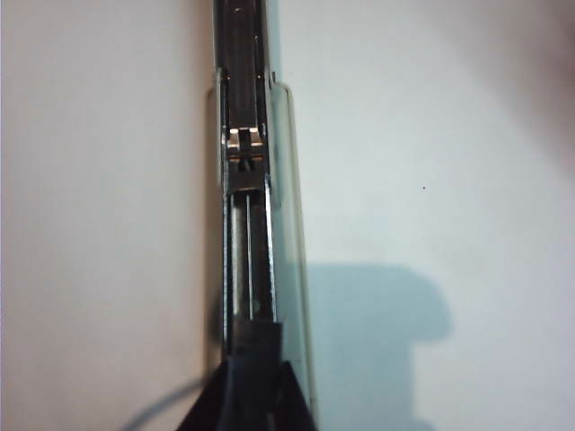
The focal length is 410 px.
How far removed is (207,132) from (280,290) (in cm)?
7.6

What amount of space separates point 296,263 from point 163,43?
0.406ft

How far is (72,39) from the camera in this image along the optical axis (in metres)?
0.20

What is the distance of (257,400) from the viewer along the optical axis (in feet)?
0.31

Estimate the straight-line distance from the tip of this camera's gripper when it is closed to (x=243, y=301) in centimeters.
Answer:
3.3

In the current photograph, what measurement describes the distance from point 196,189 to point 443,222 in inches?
3.98

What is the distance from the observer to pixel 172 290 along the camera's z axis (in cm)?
15.6

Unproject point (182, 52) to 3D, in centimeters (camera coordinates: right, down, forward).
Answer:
(-5.2, -7.6, 19.3)

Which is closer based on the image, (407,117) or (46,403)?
(46,403)

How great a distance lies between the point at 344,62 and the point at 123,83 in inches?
4.01

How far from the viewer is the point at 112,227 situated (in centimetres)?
16.4

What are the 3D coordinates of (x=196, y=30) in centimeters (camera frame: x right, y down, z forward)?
(-4.6, -8.8, 19.7)

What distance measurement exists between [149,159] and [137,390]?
9.1 centimetres

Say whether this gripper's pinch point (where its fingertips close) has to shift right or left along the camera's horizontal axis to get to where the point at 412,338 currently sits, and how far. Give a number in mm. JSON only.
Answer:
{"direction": "right", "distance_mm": 53}

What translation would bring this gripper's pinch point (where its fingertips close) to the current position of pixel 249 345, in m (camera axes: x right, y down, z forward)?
(-0.001, -0.006, 0.001)

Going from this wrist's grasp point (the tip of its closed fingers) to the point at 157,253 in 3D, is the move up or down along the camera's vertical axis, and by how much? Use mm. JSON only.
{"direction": "up", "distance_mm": 22}

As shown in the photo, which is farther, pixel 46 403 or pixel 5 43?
pixel 5 43

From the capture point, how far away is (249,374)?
0.09 m

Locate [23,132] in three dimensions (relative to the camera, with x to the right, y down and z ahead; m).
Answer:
(-0.118, -0.036, 0.180)

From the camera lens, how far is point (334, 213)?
16.5cm

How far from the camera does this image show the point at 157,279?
0.516 ft

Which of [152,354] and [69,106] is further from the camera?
[69,106]

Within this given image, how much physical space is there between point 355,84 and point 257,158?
0.07 meters

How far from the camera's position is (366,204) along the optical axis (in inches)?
6.55

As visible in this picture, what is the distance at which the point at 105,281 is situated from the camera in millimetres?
157
